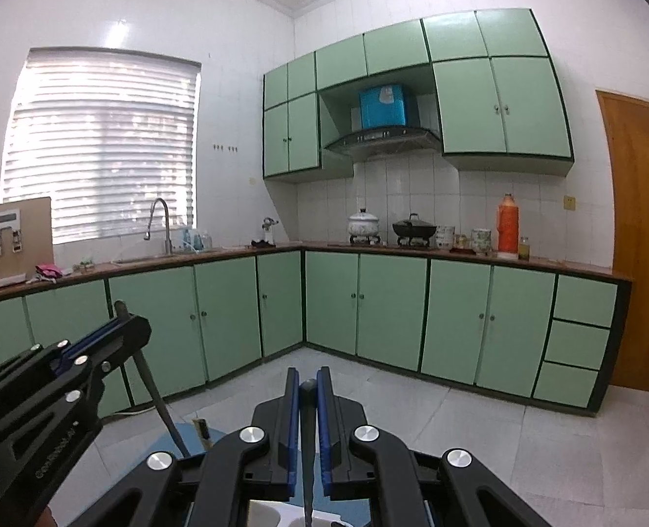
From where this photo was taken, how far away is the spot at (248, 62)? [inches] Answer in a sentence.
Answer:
Measured from the camera, the spot at (248, 62) is 88.8 in away.
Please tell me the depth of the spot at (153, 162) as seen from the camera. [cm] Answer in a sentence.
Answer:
From the lens, the spot at (153, 162) is about 173.5 cm away.
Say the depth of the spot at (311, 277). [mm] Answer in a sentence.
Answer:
The depth of the spot at (311, 277) is 2151 mm.
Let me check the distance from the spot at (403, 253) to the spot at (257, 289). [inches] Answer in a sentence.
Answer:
The spot at (403, 253) and the spot at (257, 289) are 36.1 in apart.
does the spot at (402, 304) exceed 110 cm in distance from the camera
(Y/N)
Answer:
Y
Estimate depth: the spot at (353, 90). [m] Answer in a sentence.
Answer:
The spot at (353, 90) sits 2.000 m from the camera.
